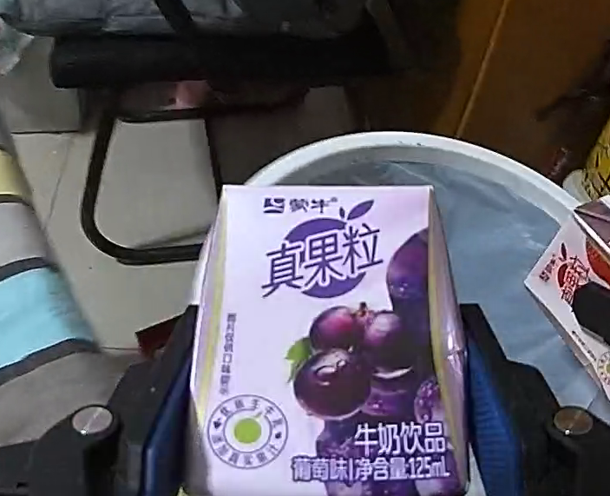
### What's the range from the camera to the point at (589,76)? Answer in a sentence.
The point at (589,76) is at a depth of 64.4 cm.

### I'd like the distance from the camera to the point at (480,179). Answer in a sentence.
The z-distance from the camera to the point at (480,179) is 32.0 cm.

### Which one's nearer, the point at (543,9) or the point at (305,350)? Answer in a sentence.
Out of the point at (543,9) and the point at (305,350), closest to the camera is the point at (305,350).

